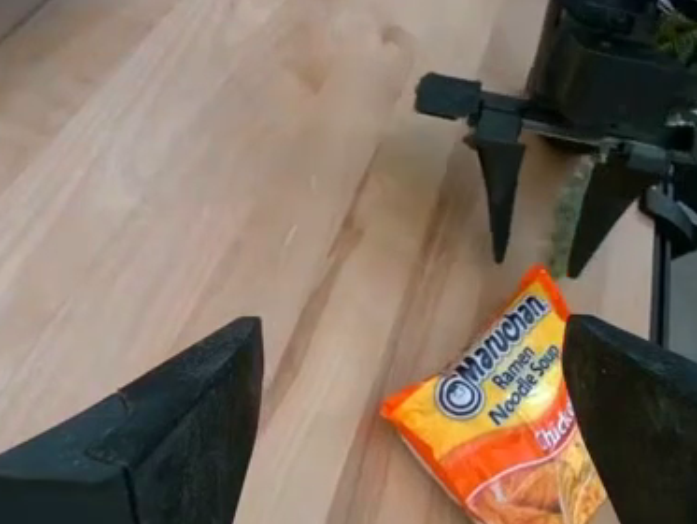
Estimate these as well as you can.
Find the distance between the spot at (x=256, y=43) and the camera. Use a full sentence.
Measured from the camera, the spot at (x=256, y=43) is 354 millimeters away.
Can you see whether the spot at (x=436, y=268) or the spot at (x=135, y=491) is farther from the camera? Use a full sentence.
Between the spot at (x=436, y=268) and the spot at (x=135, y=491), the more distant from the lens is the spot at (x=436, y=268).
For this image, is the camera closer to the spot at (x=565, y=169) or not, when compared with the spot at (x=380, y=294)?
no
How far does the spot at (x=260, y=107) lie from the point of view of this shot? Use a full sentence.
The scene depth at the spot at (x=260, y=107) is 337 millimeters.
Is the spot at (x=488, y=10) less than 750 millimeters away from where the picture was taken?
yes
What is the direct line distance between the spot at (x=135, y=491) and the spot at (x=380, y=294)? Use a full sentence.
Taking depth into account, the spot at (x=135, y=491) and the spot at (x=380, y=294) are 265 millimeters apart.
